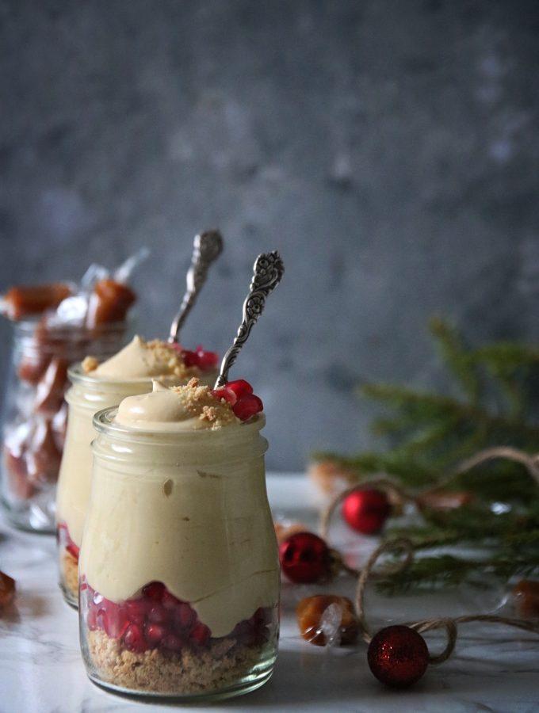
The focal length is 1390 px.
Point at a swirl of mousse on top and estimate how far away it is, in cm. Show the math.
Position in the image: (176, 409)
Edges: (119, 409), (231, 409)
Apparent span = 231 - 119 = 112 px
Actual span: about 3.9 cm
Distance from the camera = focal length * actual span / apparent span = 1390 * 3.9 / 112 = 48.4 cm
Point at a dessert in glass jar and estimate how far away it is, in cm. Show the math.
Position in the image: (179, 547)
Edges: (177, 697), (184, 386)
Apparent span = sqrt((184 - 177)^2 + (697 - 386)^2) = 311 px
Actual span: about 10.7 cm
Distance from the camera = focal length * actual span / apparent span = 1390 * 10.7 / 311 = 47.8 cm
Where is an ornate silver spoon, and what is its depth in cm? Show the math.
Position in the image: (253, 306)
Edges: (218, 388), (275, 250)
Apparent span = sqrt((275 - 218)^2 + (388 - 250)^2) = 149 px
Actual span: about 5.5 cm
Distance from the camera = focal length * actual span / apparent span = 1390 * 5.5 / 149 = 51.3 cm
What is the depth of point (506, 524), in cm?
64.2
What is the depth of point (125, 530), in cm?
47.6
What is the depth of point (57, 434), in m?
0.67
